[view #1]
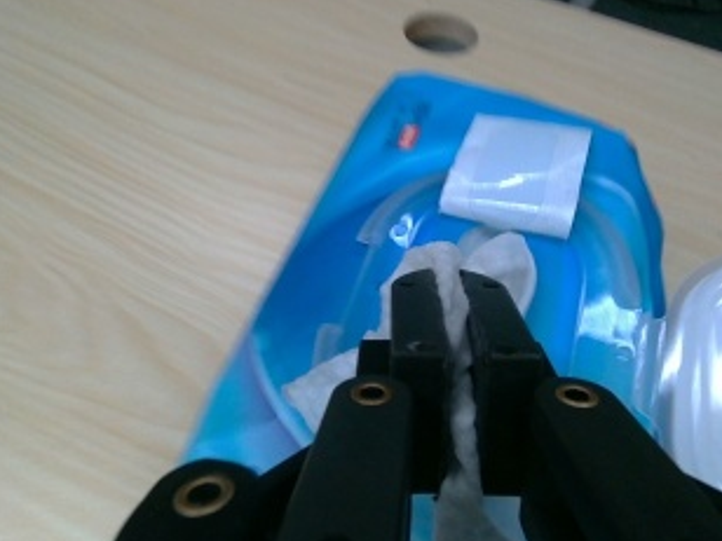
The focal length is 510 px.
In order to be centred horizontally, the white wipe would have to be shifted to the left.
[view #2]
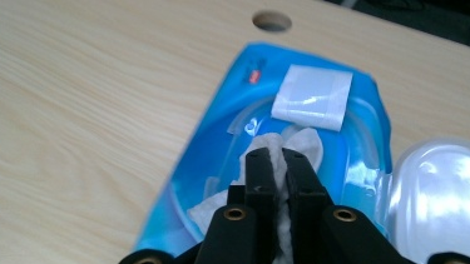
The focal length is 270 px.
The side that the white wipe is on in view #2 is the right.
